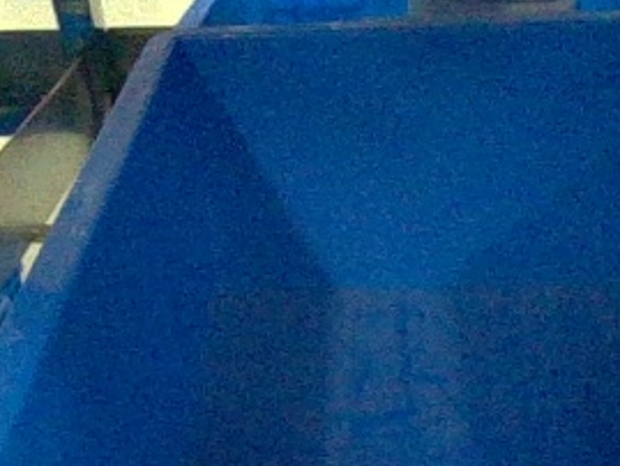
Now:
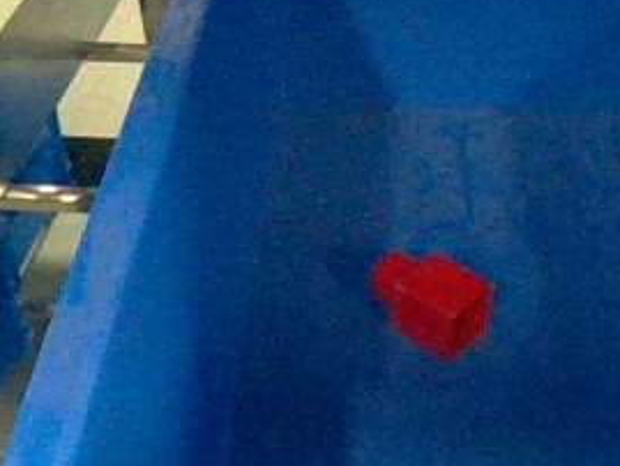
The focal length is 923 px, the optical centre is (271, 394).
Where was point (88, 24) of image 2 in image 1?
[39, 205]
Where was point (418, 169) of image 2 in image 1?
[357, 355]
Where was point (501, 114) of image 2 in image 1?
[443, 292]
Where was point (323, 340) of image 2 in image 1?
out of view
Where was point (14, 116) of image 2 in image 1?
out of view
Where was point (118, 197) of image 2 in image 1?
out of view
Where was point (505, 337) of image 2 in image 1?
out of view
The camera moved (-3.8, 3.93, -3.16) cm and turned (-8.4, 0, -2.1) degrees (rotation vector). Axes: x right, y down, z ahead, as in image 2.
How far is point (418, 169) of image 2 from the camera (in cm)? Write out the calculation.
In image 1: (357, 355)
Lens distortion: small
Without the rotation = (357, 355) rotated by (8.4, 0, 2.1) degrees = (362, 221)
Parallax in x = 362 - 418 = -56 px
Pixels from centre = 362 - 271 = 91 px
Depth = (focal length * move right - pixels from centre * move ahead) / parallax = (923 * (-3.8) - 91 * (-3.16)) / (-56) = (-3507.4 - (-287.56)) / (-56) = -3219.84 / (-56) = 57.5 cm
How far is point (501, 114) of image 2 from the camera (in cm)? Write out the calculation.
In image 1: (443, 292)
Lens distortion: small
Without the rotation = (443, 292) rotated by (8.4, 0, 2.1) degrees = (454, 158)
Parallax in x = 454 - 501 = -47 px
Pixels from centre = 454 - 271 = 183 px
Depth = (focal length * move right - pixels from centre * move ahead) / parallax = (923 * (-3.8) - 183 * (-3.16)) / (-47) = (-3507.4 - (-578.28)) / (-47) = -2929.12 / (-47) = 62.3 cm
